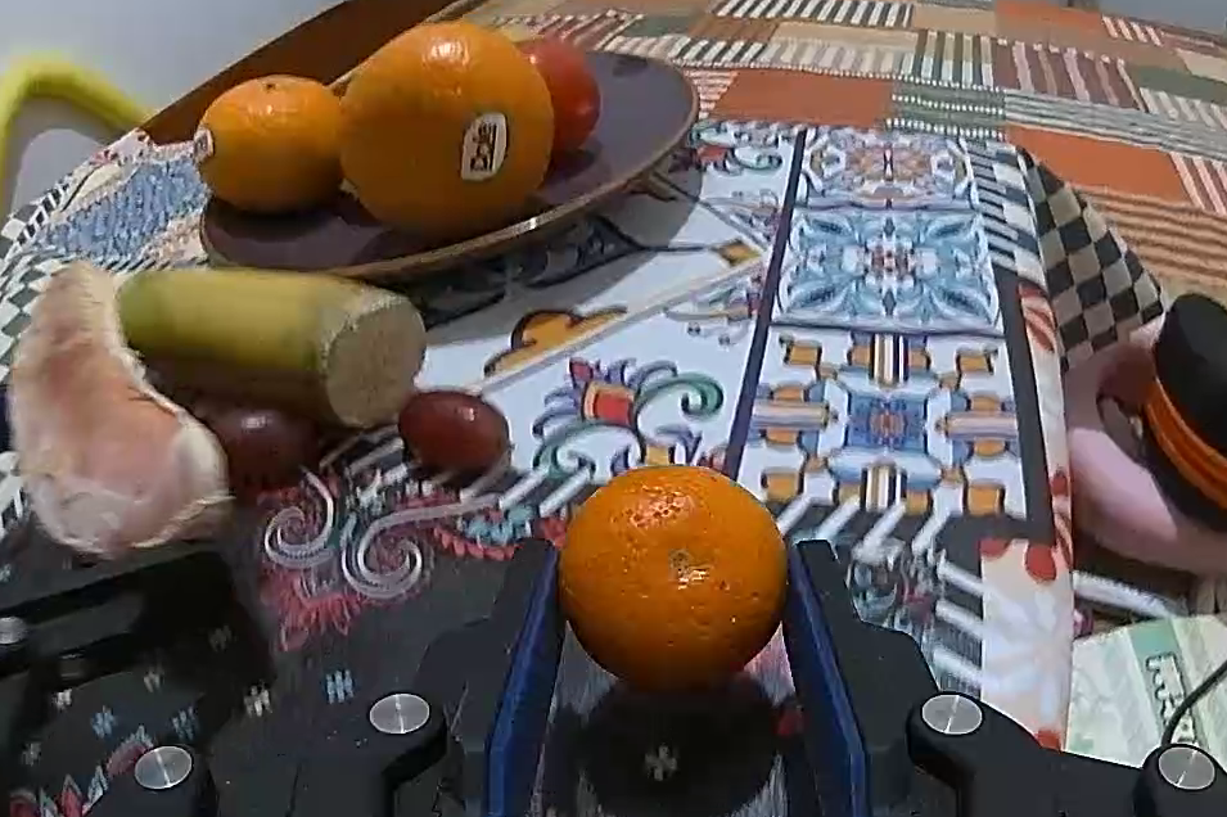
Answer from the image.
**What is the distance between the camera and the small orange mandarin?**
Around 10.2 centimetres.

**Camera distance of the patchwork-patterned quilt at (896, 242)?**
Around 23.9 centimetres.

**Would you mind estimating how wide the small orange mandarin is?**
Around 3.2 centimetres.

